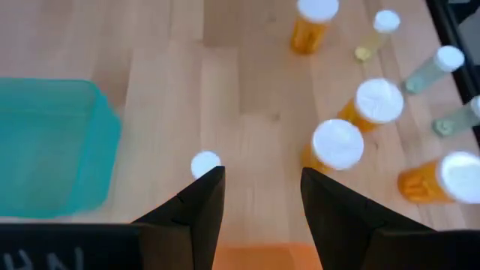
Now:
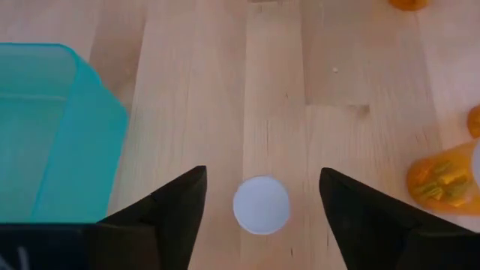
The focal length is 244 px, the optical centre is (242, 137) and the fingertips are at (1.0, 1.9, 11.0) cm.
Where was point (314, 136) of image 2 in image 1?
[245, 135]
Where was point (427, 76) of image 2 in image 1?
[314, 96]
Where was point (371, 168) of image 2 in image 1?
[280, 154]
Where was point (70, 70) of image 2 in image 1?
[90, 97]
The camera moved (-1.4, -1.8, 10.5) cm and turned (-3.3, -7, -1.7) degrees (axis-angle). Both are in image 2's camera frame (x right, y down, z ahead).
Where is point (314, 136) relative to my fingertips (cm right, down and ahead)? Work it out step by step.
In image 1: (245, 135)
Lens distortion: small
Corrected for the turn = (245, 135) rotated by (3.3, 7, 1.7) degrees = (275, 121)
Shift in x = 275 − 314 = -39 px
Pixels from centre = 275 − 242 = 33 px
Depth = (focal length × move right − pixels from centre × move ahead) / shift = (244 × (-1.4) − 33 × 10.5) / (-39) = (-341.6 − 346.5) / (-39) = -688.1 / (-39) = 17.6 cm
Right of the camera = (x − centre x) × depth / focal length = (314 − 242) × 17.6 / 244 = 5.2 cm
Down from the camera = (y − centre y) × depth / focal length = (136 − 137) × 17.6 / 244 = -0.1 cm
From the fingertips = (right, down, depth) − fingertips = (5.2, -0.1, 17.6) − (1.0, 1.9, 11.0) = (4.2, -2.0, 6.6) cm
If I closed now, would that point be between the fingertips? no
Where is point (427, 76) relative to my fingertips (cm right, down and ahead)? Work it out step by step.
In image 1: (314, 96)
Lens distortion: small
Corrected for the turn = (314, 96) rotated by (3.3, 7, 1.7) degrees = (350, 82)
Shift in x = 350 − 427 = -77 px
Pixels from centre = 350 − 242 = 108 px
Depth = (focal length × move right − pixels from centre × move ahead) / shift = (244 × (-1.4) − 108 × 10.5) / (-77) = (-341.6 − 1134) / (-77) = -1475.6 / (-77) = 19.2 cm
Right of the camera ≈ 14.9 cm
Down from the camera ≈ -4.9 cm
From the fingertips = (right, down, depth) − fingertips = (14.9, -4.9, 19.2) − (1.0, 1.9, 11.0) = (13.9, -6.8, 8.2) cm
If I closed now, would that point be between the fingertips? no
